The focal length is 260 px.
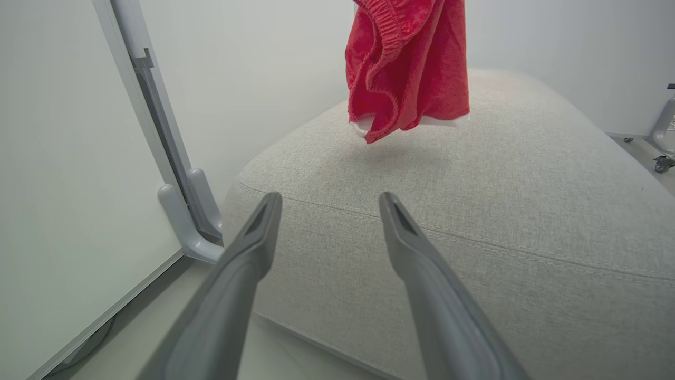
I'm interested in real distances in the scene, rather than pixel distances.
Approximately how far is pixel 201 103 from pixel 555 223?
0.670 m

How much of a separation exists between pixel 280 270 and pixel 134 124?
408 millimetres

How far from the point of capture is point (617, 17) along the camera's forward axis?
820mm

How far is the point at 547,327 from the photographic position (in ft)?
0.660

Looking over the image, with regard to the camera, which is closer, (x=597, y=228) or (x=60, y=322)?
(x=597, y=228)

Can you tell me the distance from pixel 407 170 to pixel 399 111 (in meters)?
0.067

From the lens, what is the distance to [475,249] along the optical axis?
223mm

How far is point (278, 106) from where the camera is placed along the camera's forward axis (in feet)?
2.831

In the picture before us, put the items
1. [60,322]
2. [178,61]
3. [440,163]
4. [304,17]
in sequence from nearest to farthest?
[440,163] < [60,322] < [178,61] < [304,17]

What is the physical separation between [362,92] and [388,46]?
0.061m

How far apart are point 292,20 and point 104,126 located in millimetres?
659

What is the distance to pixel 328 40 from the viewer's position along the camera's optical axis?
109.5cm

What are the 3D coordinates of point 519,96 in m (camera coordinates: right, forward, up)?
(0.356, 0.498, 0.165)

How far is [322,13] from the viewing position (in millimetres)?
1012

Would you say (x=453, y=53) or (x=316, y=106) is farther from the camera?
(x=316, y=106)

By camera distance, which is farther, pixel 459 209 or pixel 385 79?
pixel 385 79

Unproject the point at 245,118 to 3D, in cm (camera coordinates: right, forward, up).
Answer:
(-26.5, 73.2, 17.8)

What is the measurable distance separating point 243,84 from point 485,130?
61.5 cm

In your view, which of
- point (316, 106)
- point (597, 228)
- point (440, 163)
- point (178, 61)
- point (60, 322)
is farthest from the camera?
point (316, 106)

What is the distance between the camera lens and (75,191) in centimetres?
39.9

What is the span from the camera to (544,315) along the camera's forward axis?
0.201 metres

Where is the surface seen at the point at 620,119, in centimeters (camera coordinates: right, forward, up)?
(103.8, 89.5, 22.6)

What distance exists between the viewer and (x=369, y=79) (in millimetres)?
264
